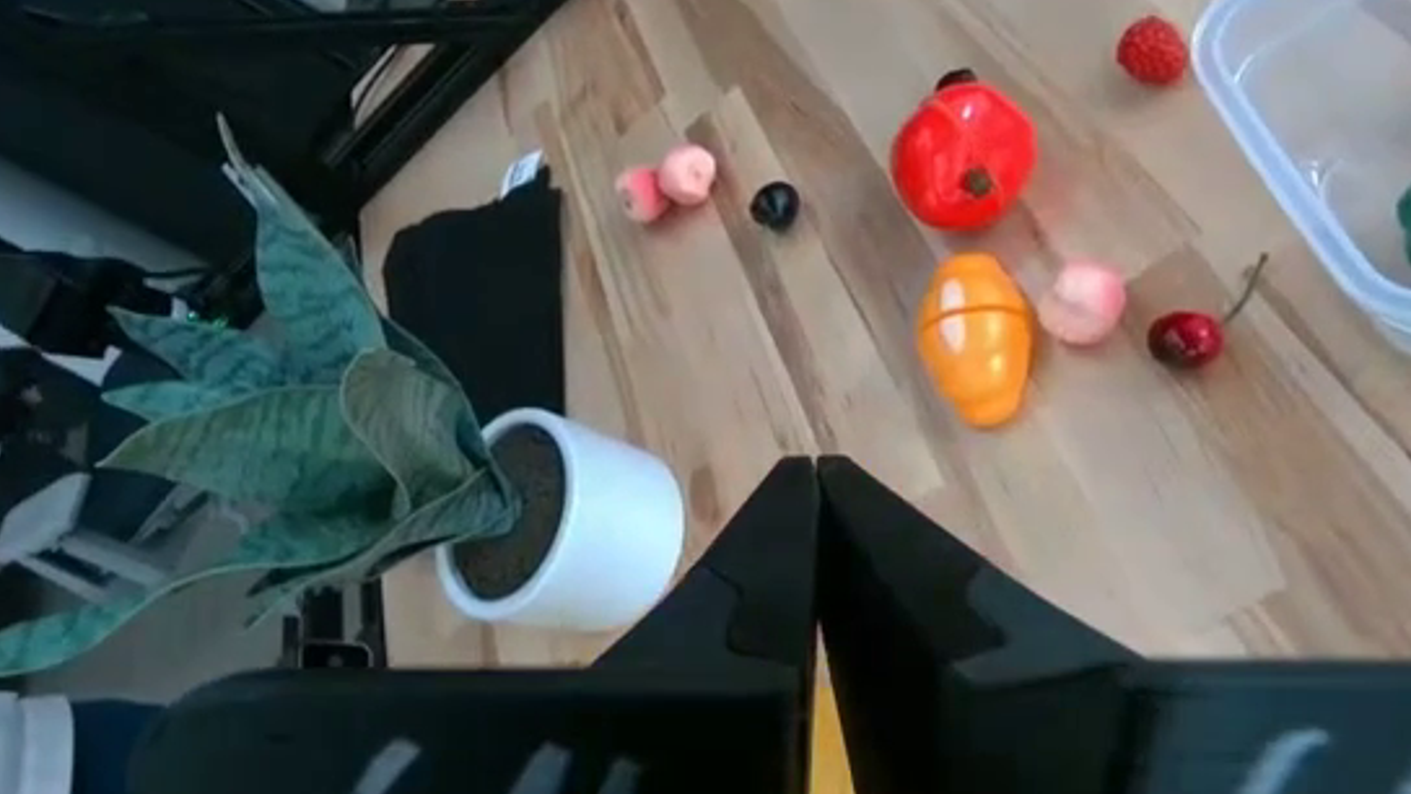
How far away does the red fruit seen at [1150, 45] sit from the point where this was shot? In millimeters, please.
about 335mm
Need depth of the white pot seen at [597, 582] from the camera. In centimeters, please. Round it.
about 37cm
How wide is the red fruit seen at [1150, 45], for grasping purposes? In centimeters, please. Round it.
about 3cm
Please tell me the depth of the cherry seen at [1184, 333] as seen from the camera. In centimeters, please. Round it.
about 29cm
